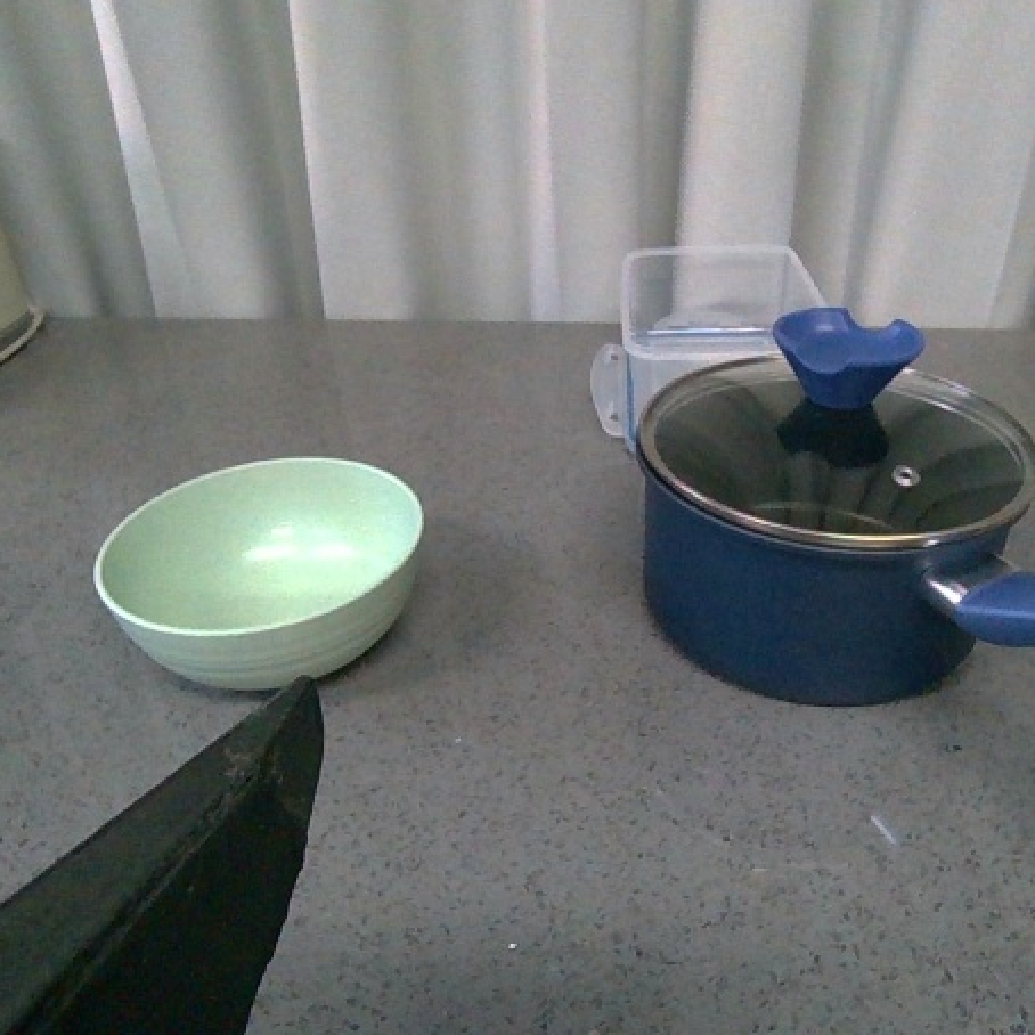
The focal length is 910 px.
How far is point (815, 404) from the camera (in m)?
0.379
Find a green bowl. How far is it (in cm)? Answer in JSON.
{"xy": [261, 573], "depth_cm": 43.4}
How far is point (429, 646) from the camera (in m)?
0.406
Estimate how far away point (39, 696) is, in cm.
37.9
